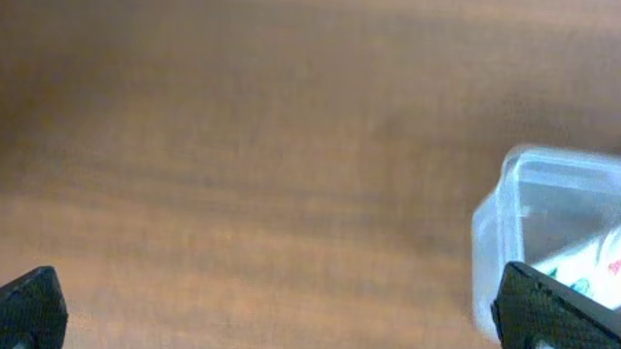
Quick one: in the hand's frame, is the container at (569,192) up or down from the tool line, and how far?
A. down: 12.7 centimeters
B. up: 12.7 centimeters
A

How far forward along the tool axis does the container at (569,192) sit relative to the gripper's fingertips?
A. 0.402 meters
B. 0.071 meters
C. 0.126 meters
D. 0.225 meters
D

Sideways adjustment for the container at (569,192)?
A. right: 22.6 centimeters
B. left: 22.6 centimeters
A

